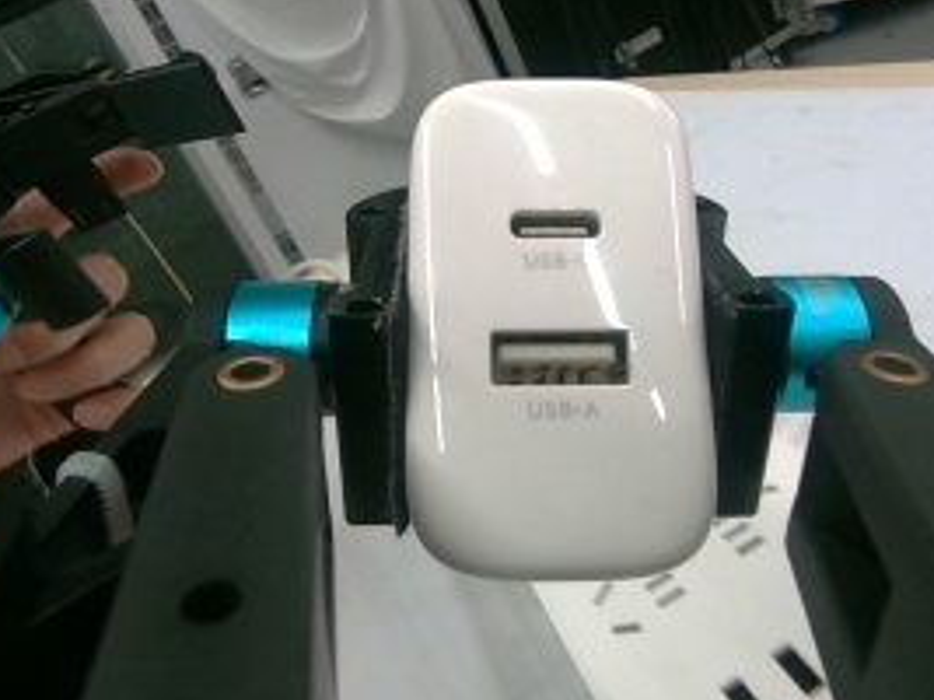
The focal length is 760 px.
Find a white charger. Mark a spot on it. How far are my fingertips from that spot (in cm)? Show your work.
Where the fingertips would meet: at (528, 333), depth ~ 11.2 cm
White charger: at (554, 334), depth ~ 9.2 cm
Ahead = object depth - fingertip depth = 9.2 - 11.2 = -2.0 cm
Right of the fingertips ~ 0.2 cm
Down from the fingertips ~ -0.1 cm
Straight-line distance = sqrt(ahead**2 + right**2 + down**2) = sqrt((-2.0)**2 + 0.2**2 + (-0.1)**2) = 2.0 cm
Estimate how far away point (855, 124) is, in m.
0.448
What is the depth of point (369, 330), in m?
0.083
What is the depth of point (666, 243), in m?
0.094
